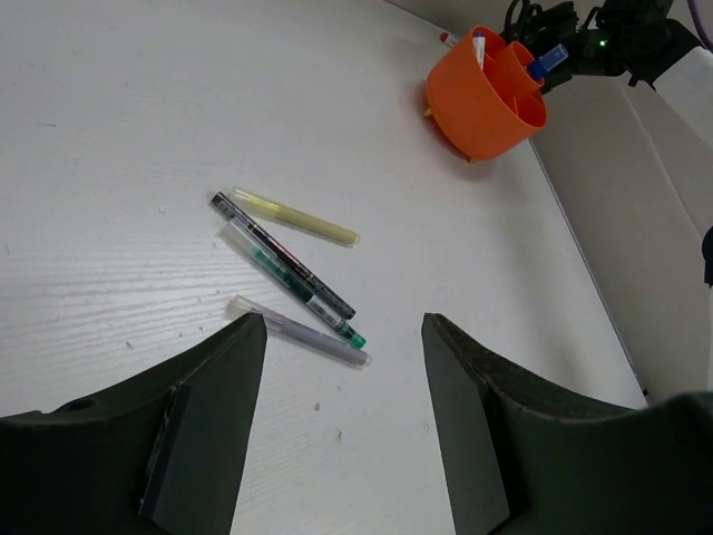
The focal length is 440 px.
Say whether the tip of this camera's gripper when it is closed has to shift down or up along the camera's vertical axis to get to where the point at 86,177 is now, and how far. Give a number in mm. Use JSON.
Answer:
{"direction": "up", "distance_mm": 76}

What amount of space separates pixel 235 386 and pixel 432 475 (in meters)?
0.285

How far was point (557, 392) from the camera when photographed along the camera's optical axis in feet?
0.258

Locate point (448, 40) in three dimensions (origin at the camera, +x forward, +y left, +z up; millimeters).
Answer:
(692, -142, 373)

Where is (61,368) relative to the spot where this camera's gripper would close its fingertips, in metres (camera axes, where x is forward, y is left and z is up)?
(0.076, 0.150, -0.033)

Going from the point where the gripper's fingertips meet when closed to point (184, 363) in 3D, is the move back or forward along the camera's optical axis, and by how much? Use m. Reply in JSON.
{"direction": "back", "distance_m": 0.051}

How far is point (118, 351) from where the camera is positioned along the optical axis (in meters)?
0.245

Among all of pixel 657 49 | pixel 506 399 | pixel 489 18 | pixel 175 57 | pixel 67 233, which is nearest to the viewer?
pixel 506 399

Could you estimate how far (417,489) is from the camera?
33.5cm

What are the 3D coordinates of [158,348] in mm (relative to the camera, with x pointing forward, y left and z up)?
(259, 120, -44)

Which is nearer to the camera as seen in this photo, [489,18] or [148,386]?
[148,386]

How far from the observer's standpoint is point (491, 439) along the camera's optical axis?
0.072 meters

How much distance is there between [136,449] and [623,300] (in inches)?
32.21

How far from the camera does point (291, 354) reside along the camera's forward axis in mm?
312

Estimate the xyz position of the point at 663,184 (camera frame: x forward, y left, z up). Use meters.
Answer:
(0.671, -0.473, 0.139)

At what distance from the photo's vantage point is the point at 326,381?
32.1 cm

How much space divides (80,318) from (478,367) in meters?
0.232

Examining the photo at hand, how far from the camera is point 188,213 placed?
0.995 ft

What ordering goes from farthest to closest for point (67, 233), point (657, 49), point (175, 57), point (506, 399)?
point (657, 49), point (175, 57), point (67, 233), point (506, 399)

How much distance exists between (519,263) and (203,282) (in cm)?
41.8

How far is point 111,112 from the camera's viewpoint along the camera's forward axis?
11.68 inches

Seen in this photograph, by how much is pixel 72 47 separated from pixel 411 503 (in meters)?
0.406

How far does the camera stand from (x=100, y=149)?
282 mm

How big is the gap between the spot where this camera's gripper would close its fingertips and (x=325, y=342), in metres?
0.179

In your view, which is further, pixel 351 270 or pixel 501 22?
pixel 501 22

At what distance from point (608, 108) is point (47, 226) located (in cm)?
79.6

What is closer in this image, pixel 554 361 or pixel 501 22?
pixel 554 361
